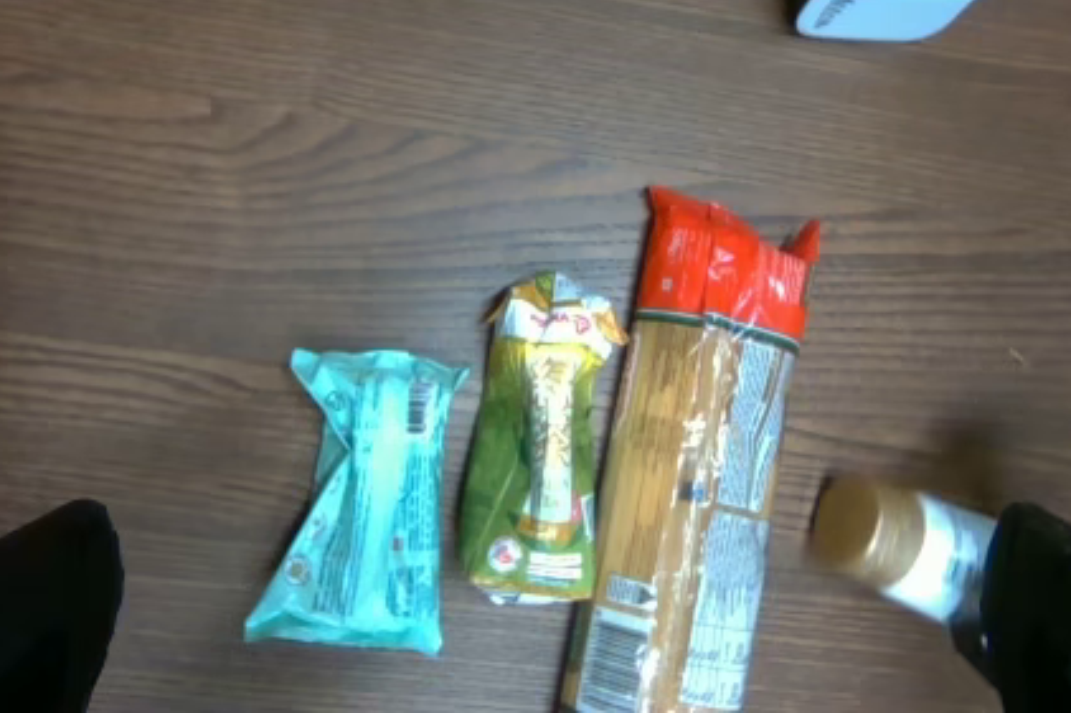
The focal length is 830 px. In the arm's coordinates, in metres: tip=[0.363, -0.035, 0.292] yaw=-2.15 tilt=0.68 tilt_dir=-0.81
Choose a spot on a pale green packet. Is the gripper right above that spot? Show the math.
Pale green packet: pixel (351, 595)
Where the gripper would land: (418, 461)
Gap right in the image ≈ -0.026 m
Gap up in the image ≈ -0.054 m
Image right, in the arm's axes = (cos(yaw), sin(yaw)) = (cos(-2.15), sin(-2.15)) = (-0.547, -0.837)
Image up, in the arm's axes = (-sin(yaw), cos(yaw)) = (0.837, -0.547)
Move = gap right × image right + gap up × image up = -0.026 × (-0.547, -0.837) + (-0.054) × (0.837, -0.547) = (-0.031, 0.051) m
Target = tip + move = (0.363, -0.035) + (-0.031, 0.051) = (0.332, 0.016) m
Distance to move = √((-0.031)² + 0.051²) = 0.060 m
Lined up (within 0.02 m)? 0.060 ≥ 0.02, so no
